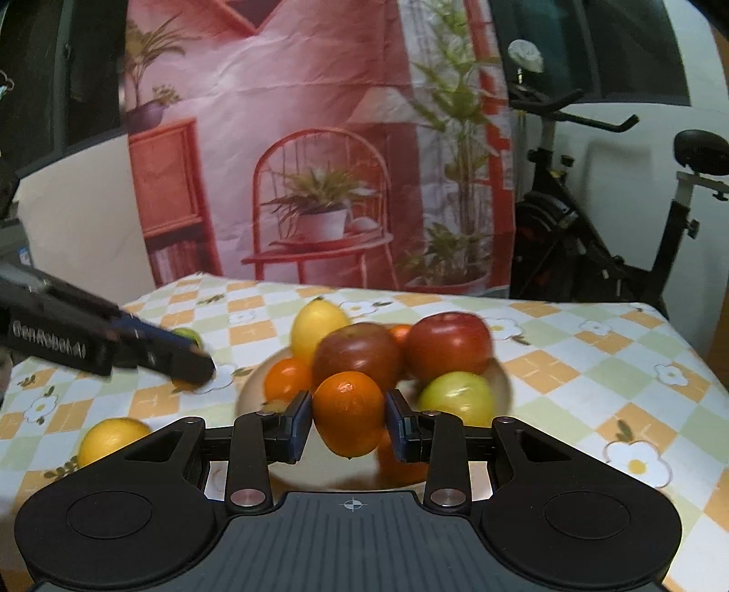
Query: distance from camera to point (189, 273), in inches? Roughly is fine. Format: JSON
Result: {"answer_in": 35}
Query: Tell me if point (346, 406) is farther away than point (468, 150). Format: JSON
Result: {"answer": false}
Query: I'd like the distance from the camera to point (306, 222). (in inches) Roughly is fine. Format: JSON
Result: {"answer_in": 37}
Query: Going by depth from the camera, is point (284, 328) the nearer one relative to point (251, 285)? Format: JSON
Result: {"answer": true}
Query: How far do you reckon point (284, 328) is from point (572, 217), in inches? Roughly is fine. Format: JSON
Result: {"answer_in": 41}
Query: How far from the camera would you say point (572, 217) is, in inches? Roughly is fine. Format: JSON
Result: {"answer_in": 37}
